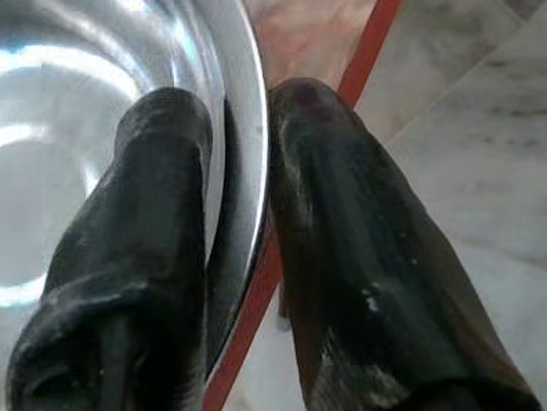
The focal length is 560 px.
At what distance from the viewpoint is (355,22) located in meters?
0.136

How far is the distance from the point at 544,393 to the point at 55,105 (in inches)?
31.53

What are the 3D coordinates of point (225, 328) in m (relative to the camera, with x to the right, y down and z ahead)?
(-0.007, 0.018, 0.082)

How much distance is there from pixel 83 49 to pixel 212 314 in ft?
0.306

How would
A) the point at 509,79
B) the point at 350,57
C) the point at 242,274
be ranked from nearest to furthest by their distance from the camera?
1. the point at 242,274
2. the point at 350,57
3. the point at 509,79

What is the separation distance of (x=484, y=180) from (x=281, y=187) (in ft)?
2.818

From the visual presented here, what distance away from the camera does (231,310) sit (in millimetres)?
83

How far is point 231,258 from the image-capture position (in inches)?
3.34

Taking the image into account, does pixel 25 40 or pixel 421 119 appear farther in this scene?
pixel 421 119

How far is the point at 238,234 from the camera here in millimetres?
86

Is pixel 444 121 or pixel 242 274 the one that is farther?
pixel 444 121

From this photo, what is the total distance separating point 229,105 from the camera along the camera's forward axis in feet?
0.327

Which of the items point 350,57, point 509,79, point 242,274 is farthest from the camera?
point 509,79

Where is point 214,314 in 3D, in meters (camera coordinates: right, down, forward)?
(-0.009, 0.016, 0.083)

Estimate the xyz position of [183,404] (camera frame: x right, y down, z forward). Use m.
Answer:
(-0.012, 0.025, 0.071)

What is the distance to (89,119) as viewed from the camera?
0.143 metres

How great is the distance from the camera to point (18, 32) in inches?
5.65

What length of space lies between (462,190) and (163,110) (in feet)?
2.802

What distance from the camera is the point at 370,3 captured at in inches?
5.43

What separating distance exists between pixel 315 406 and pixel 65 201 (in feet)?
0.305

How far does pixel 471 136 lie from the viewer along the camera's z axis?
0.893 m

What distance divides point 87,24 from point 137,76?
2.0cm

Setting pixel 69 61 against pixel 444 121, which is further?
pixel 444 121
